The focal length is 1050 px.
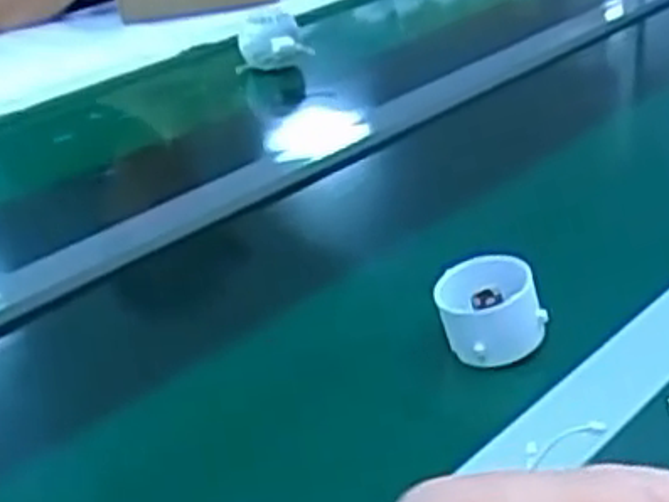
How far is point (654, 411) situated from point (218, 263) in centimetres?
34.0

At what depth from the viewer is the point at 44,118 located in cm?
103.4

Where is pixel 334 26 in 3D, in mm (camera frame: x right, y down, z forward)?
(0, -293, 1363)

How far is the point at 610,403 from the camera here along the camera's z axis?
498mm

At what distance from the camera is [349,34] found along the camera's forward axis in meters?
1.40

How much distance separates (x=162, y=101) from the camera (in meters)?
1.25

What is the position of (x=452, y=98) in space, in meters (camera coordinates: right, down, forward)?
(0.108, -0.139, 0.960)

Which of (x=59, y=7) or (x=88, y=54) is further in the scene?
(x=59, y=7)

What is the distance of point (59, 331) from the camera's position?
64.1 cm

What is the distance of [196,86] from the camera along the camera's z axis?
1.23 meters

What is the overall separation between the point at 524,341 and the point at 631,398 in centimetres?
6.1

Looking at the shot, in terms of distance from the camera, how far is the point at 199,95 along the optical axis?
1.25 metres

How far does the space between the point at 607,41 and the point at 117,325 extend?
67.0 cm

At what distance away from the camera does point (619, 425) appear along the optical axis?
48.7 centimetres

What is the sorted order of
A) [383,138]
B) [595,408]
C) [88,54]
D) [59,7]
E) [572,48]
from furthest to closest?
[59,7]
[88,54]
[572,48]
[383,138]
[595,408]

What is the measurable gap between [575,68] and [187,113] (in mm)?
472

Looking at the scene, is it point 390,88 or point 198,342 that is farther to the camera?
point 390,88

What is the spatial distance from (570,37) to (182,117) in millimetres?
470

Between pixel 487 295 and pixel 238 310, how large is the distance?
0.24 m

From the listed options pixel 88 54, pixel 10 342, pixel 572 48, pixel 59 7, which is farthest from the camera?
pixel 59 7

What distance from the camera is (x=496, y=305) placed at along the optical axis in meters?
0.54

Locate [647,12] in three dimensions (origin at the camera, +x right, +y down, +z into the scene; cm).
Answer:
(35.9, -27.3, 120.9)

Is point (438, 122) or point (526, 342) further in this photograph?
point (438, 122)
